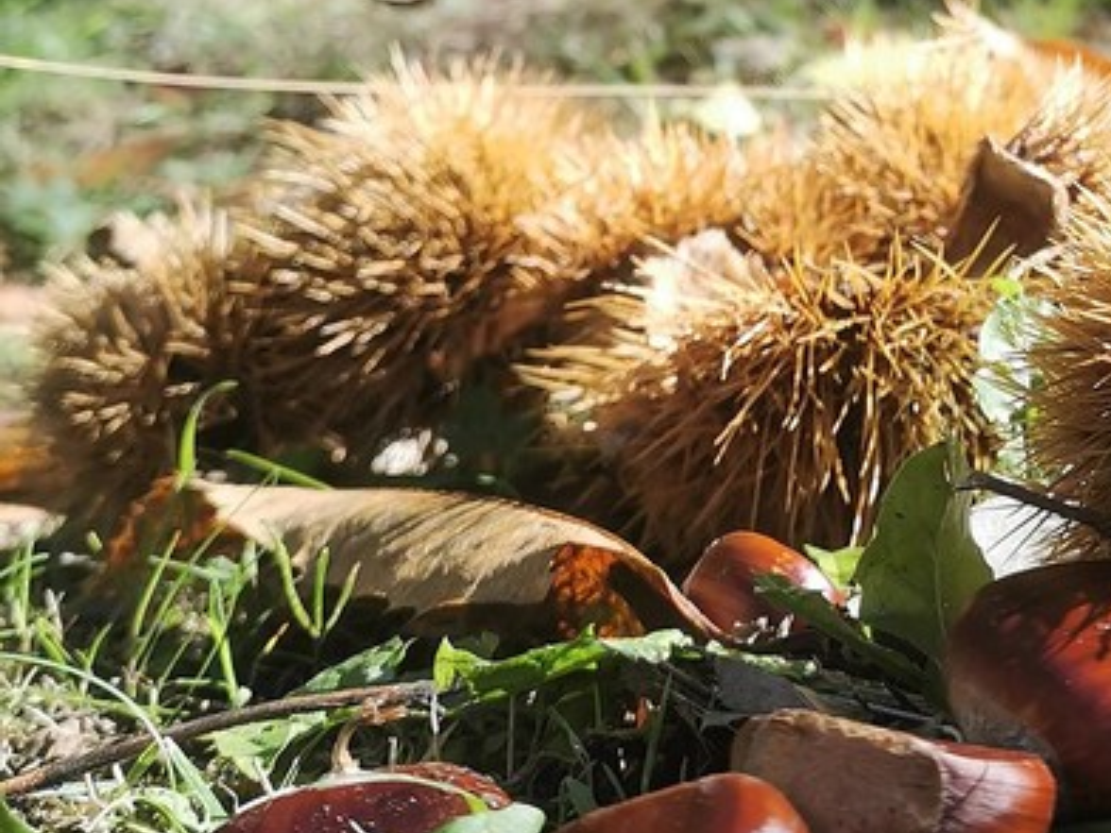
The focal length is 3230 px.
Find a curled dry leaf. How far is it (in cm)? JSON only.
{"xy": [426, 556], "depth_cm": 37.9}
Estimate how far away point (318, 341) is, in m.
0.424
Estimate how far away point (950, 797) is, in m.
0.295
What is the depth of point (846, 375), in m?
0.376
